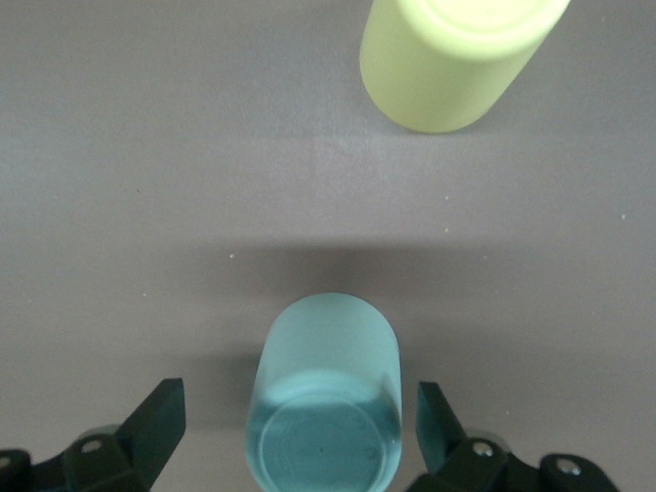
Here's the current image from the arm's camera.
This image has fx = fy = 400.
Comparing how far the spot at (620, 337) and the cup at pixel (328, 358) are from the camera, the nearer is the cup at pixel (328, 358).
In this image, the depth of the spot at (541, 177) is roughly 201 millimeters.
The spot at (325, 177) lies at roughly 208 millimeters from the camera.
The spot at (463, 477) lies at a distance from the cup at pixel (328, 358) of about 64 millimeters.
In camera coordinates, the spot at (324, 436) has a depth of 133 millimeters.
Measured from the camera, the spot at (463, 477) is 94 millimeters away.
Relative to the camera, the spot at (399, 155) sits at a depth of 204 millimeters.
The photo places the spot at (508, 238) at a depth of 205 millimeters.
